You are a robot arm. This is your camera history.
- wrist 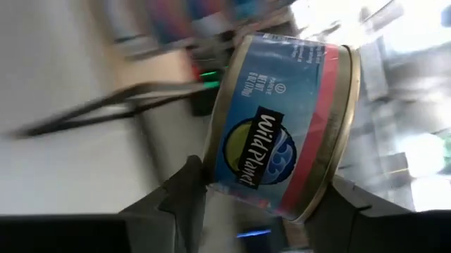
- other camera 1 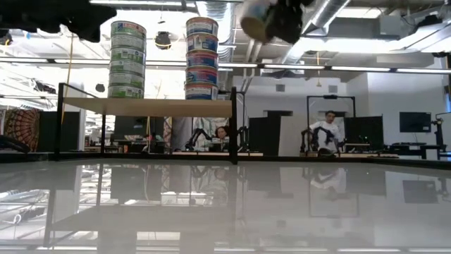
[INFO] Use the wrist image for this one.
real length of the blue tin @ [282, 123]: 7.0cm
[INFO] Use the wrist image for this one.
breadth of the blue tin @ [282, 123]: 4.8cm
